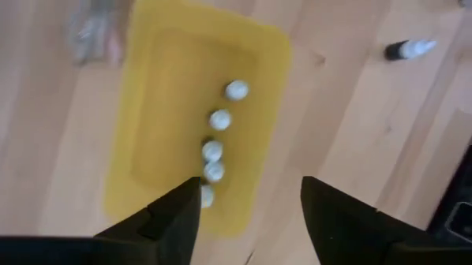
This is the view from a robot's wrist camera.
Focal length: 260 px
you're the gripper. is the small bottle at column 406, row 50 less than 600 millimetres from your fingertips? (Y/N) Y
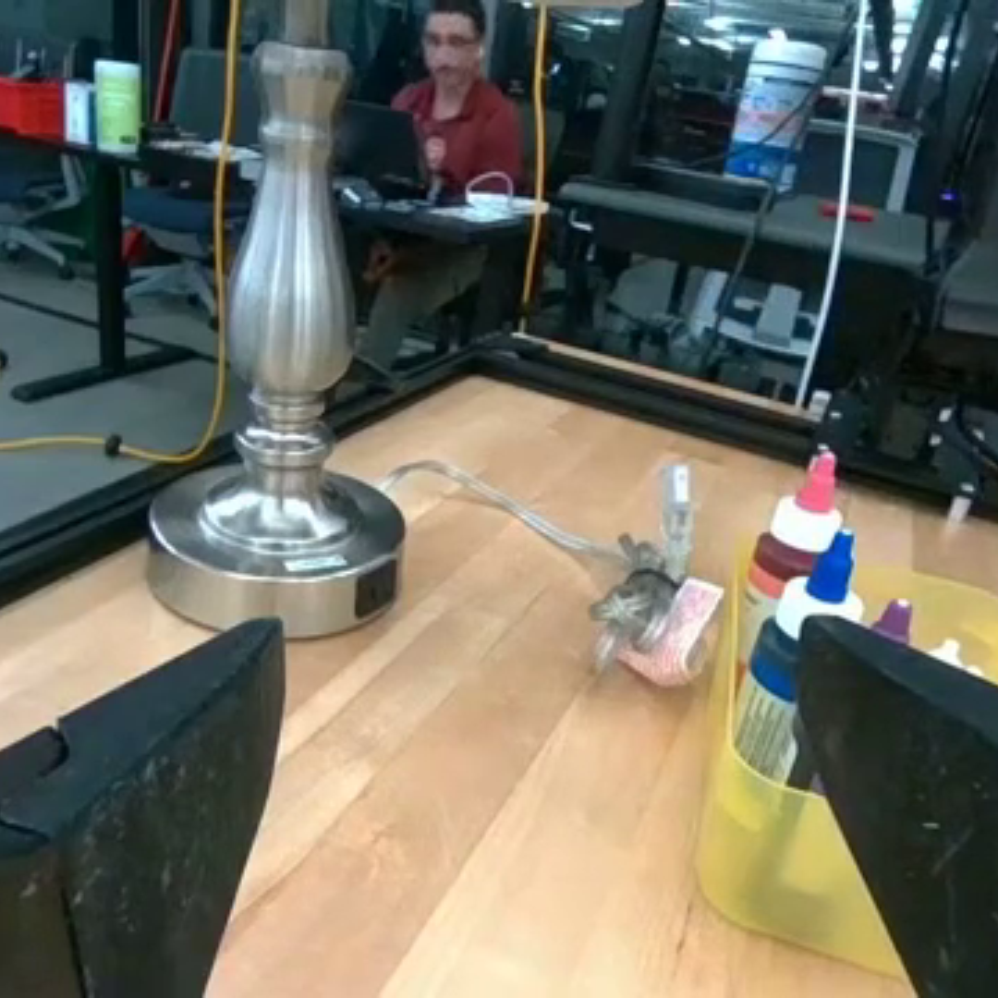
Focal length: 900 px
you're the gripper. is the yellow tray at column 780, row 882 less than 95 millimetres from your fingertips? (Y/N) N
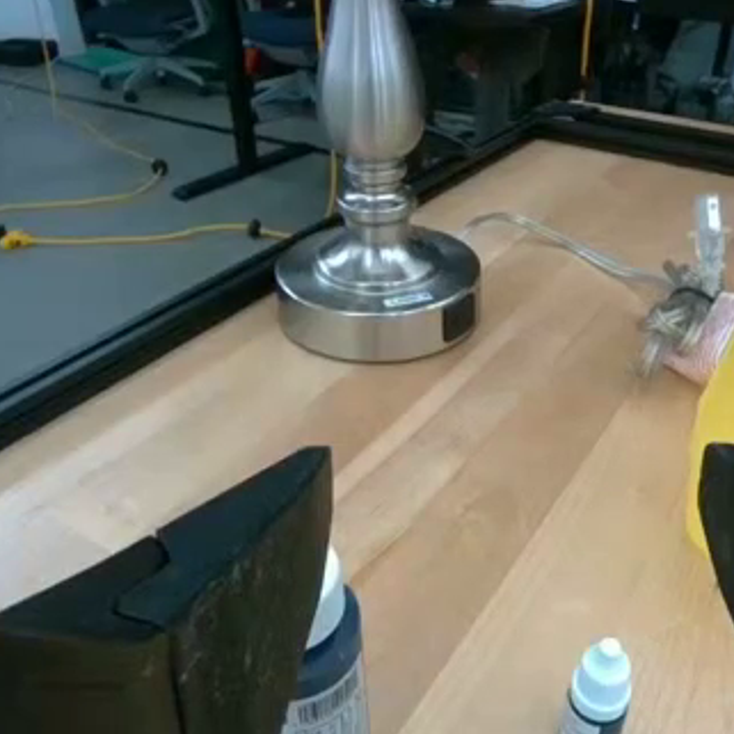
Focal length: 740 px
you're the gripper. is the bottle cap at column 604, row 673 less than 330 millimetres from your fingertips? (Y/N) Y
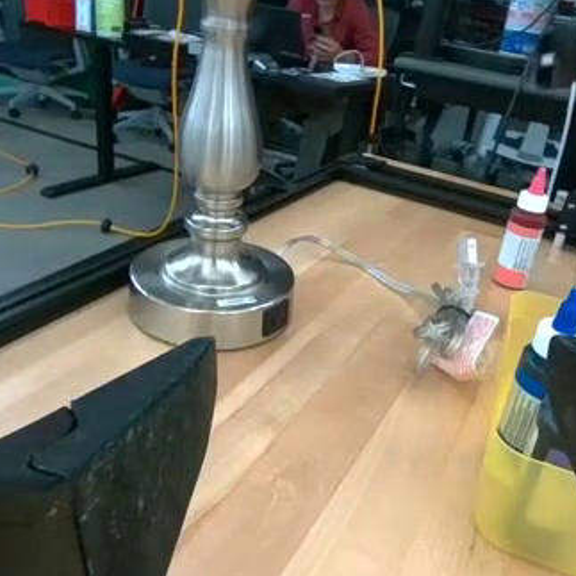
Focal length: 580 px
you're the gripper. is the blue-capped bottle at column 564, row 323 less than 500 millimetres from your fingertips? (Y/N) Y
